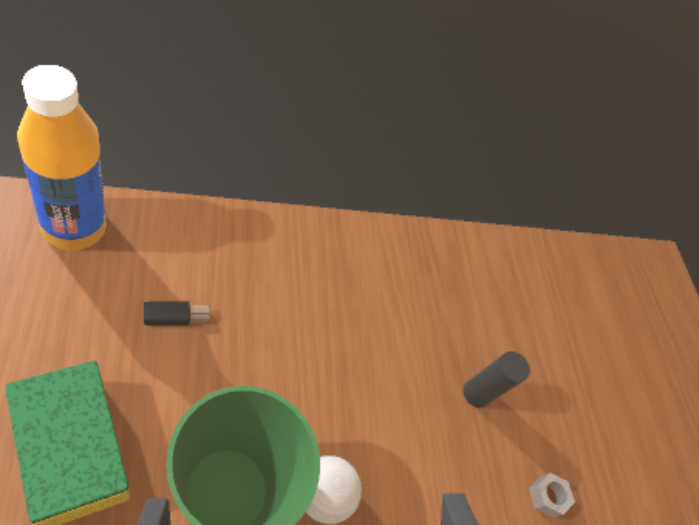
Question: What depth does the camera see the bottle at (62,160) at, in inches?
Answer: 14.5 in

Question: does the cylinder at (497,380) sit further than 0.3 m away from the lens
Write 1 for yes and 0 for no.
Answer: 1

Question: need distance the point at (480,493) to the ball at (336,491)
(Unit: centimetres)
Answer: 13.0 cm

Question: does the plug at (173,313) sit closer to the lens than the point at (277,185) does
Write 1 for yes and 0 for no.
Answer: 1

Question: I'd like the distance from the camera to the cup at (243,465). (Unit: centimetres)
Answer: 40.5 cm

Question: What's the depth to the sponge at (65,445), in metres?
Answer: 0.346 m

